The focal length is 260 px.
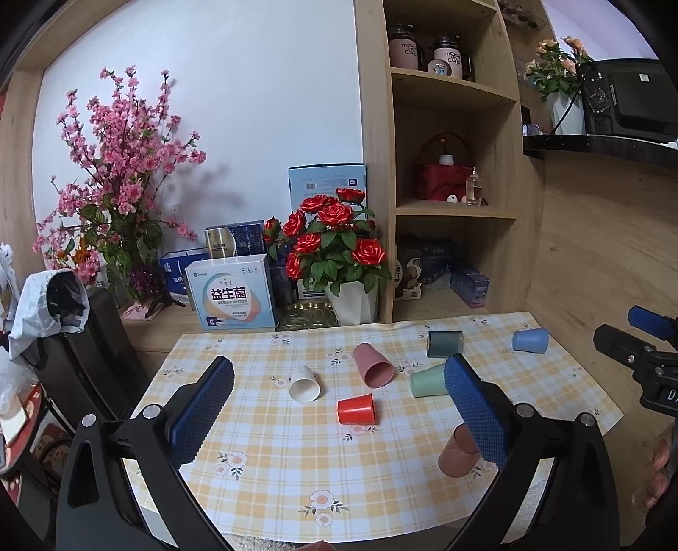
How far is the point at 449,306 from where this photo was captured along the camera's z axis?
3.028 feet

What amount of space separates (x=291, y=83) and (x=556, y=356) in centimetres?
130.2

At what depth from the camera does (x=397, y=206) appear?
2.220 ft

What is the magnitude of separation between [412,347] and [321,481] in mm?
438

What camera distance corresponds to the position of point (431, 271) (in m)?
1.017

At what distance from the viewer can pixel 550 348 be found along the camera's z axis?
1.919 feet

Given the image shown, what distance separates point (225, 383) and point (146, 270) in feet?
3.728

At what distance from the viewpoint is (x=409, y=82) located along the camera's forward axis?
53.7 cm

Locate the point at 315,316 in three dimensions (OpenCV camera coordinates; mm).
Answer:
(-79, 123, 910)

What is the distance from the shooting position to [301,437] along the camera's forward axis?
43.6 centimetres

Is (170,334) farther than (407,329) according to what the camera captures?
Yes

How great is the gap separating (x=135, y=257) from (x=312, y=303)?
31.67 inches

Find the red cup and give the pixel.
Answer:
(357, 409)

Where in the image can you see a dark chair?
(84, 352)

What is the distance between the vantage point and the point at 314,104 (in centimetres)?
82.0

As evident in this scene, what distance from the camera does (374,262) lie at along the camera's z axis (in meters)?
0.611

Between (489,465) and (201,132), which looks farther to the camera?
(201,132)

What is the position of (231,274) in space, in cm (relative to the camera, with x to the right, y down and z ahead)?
(-33.1, -2.4, 76.7)

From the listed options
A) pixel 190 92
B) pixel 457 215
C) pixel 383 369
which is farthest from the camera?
pixel 190 92
